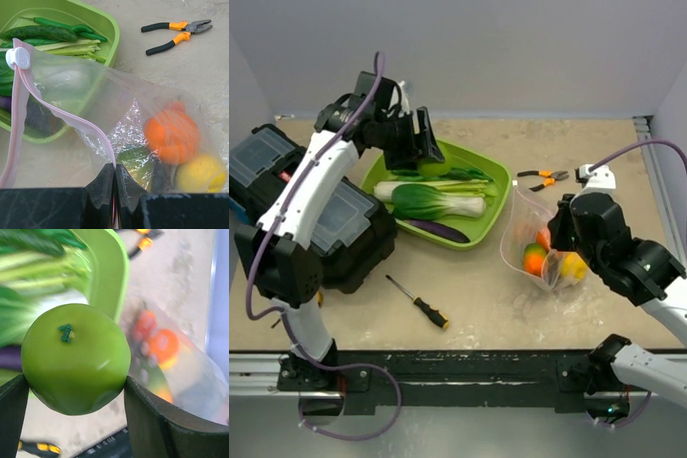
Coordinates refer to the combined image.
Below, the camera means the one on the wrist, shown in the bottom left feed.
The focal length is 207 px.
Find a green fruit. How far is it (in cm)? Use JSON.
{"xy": [75, 358], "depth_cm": 11.4}
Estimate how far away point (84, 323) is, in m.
0.122
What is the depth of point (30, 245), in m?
0.293
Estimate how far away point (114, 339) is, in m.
0.122
